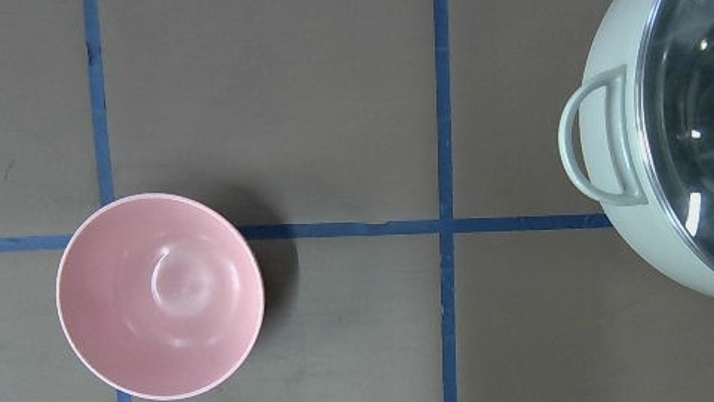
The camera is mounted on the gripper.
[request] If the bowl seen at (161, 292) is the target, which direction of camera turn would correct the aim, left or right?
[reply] left
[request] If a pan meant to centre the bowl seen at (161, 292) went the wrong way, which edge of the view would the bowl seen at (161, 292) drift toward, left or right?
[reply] left
